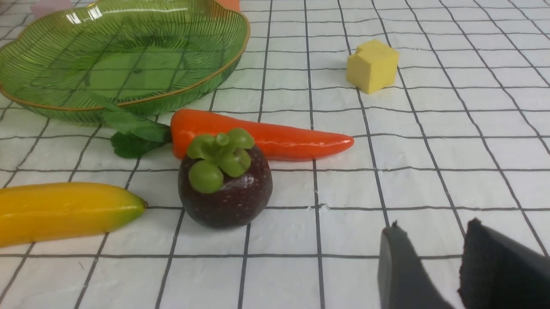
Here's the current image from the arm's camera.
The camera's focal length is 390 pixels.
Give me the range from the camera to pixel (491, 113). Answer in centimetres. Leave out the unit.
37.6

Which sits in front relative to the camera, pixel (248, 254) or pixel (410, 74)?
pixel (248, 254)

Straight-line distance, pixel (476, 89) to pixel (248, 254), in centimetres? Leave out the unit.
29.7

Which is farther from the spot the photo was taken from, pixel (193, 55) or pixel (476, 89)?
pixel (193, 55)

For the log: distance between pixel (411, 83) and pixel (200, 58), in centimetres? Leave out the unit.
24.2

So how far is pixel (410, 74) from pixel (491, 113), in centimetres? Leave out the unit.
9.4

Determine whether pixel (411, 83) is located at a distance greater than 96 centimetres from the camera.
No

